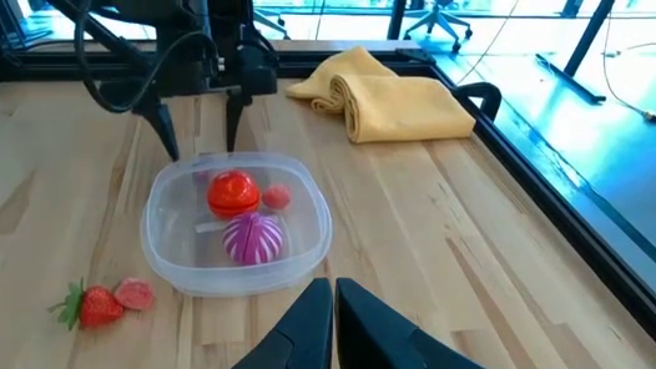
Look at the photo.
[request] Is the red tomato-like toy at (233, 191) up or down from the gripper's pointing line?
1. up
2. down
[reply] 2. down
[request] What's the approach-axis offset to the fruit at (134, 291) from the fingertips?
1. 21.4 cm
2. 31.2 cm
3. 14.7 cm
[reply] 1. 21.4 cm
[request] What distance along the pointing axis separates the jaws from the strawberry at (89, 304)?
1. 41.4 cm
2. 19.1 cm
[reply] 2. 19.1 cm
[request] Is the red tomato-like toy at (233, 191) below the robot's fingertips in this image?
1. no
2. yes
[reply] 1. no
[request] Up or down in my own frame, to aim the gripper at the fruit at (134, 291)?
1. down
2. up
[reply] 1. down
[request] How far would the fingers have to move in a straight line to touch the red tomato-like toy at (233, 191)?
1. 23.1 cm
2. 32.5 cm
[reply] 2. 32.5 cm
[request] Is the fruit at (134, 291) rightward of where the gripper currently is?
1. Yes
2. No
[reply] 2. No
